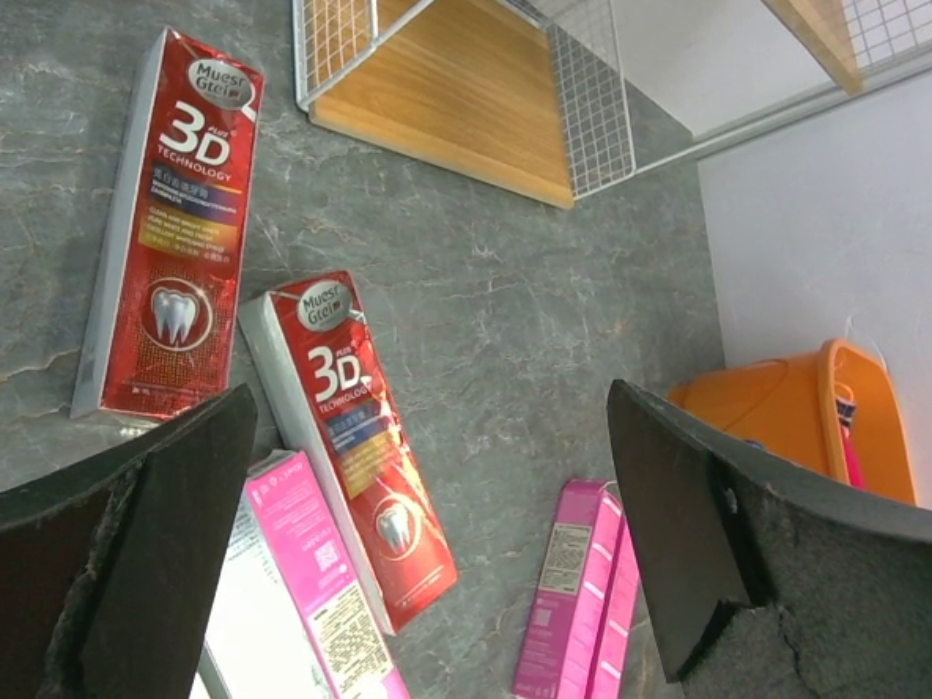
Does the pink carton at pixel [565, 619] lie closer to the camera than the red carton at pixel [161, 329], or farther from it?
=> farther
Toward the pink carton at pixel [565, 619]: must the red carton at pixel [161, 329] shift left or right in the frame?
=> right
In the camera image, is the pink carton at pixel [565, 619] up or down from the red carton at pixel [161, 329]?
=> down
